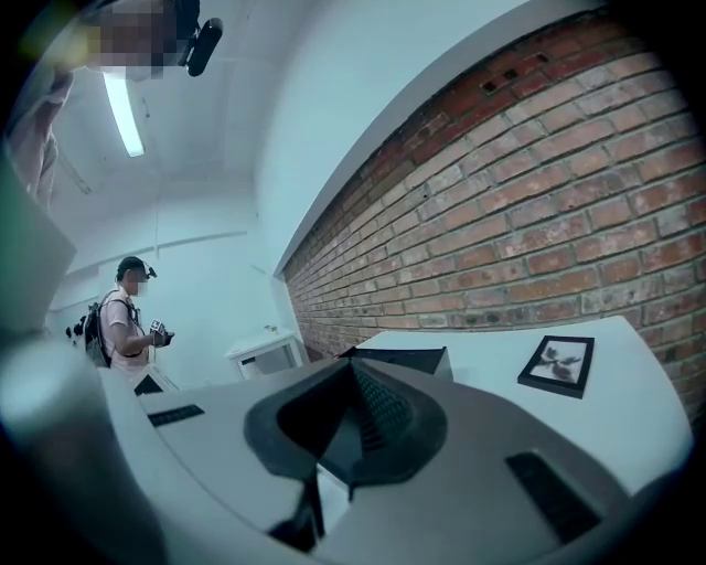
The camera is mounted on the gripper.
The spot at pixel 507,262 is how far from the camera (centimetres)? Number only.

31.9

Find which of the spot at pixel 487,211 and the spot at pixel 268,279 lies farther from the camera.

spot at pixel 268,279

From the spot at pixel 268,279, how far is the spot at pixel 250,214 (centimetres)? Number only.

99.2

